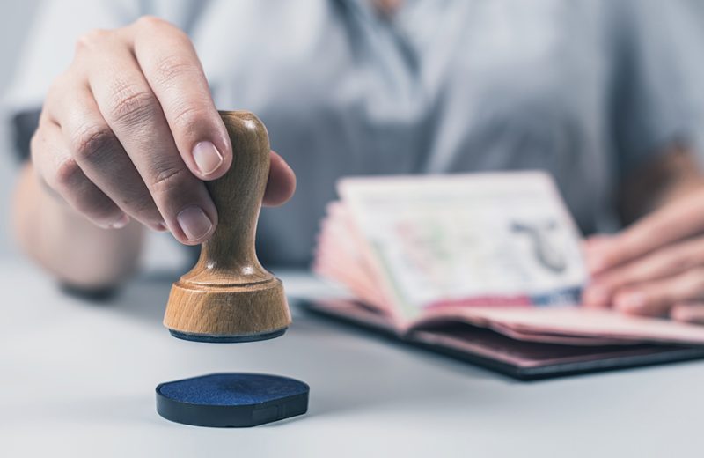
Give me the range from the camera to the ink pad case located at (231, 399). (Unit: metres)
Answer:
I'd estimate 0.462 metres.
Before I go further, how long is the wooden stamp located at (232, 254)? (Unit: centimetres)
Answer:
around 8.8 centimetres
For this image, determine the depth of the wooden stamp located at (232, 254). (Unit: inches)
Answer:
Its depth is about 18.6 inches.
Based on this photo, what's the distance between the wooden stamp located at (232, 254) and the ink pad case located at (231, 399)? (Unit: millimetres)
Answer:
Around 57 millimetres.
